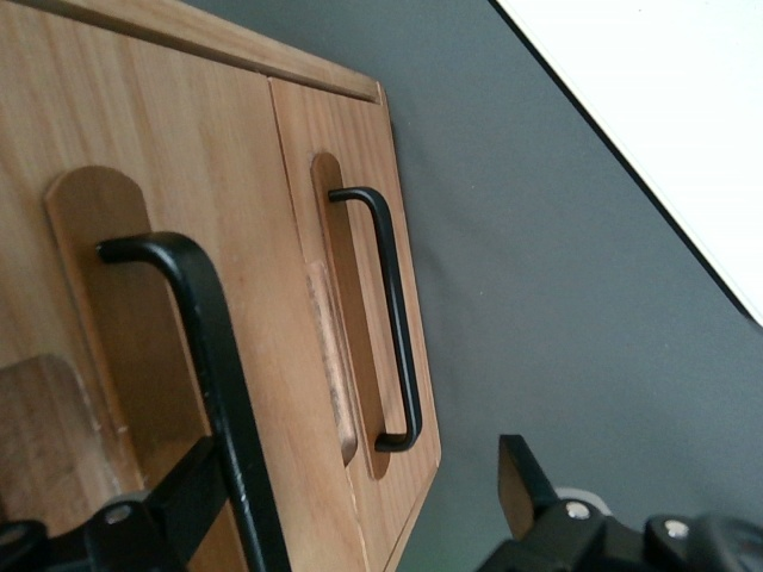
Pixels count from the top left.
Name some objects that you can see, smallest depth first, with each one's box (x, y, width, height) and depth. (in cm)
wooden cabinet: [0, 0, 440, 571]; 19.0 cm
white panel: [497, 0, 266, 325]; 30.2 cm

